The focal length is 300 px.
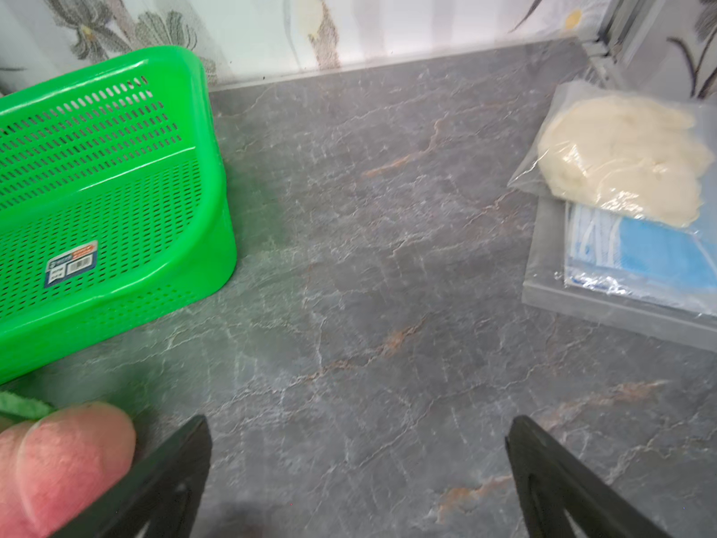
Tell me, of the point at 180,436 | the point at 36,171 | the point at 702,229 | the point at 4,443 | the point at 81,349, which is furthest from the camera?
the point at 36,171

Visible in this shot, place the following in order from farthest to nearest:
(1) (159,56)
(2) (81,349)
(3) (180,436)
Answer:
(1) (159,56)
(2) (81,349)
(3) (180,436)

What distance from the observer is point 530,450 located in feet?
0.30

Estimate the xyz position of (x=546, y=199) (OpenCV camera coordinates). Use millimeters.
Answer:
(171, -60, 277)

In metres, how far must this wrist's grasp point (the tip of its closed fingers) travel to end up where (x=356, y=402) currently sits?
0.14

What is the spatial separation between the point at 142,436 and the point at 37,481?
2.69 inches

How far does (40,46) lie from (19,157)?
0.666ft

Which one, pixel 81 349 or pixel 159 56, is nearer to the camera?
pixel 81 349

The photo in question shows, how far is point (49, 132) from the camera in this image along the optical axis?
1.030 feet

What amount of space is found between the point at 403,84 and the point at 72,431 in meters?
0.44

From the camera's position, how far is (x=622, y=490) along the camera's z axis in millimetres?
187

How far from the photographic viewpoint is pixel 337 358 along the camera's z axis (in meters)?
0.24

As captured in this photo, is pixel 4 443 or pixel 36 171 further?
pixel 36 171

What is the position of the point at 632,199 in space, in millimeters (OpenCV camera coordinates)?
(210, -50, 233)

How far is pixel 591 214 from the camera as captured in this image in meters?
0.25

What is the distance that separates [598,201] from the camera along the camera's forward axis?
24.0 cm

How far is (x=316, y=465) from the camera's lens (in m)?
0.21

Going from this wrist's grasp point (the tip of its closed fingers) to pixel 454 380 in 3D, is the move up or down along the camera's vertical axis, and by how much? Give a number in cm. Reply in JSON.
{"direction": "down", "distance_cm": 2.8}

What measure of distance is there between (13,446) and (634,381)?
399 mm

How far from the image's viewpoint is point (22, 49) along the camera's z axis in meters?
0.40

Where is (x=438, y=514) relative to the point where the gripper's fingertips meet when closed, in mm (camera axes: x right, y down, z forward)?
(51, 96, 98)

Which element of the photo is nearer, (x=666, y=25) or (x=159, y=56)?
(x=159, y=56)

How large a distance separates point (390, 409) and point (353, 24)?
1.442 ft

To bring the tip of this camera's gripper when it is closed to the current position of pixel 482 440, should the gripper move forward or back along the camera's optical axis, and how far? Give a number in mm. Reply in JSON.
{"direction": "forward", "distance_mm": 112}

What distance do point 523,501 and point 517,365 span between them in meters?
0.15

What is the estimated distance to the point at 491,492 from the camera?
0.641 feet

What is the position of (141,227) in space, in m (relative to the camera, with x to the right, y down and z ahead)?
(-0.240, -0.043, 0.330)
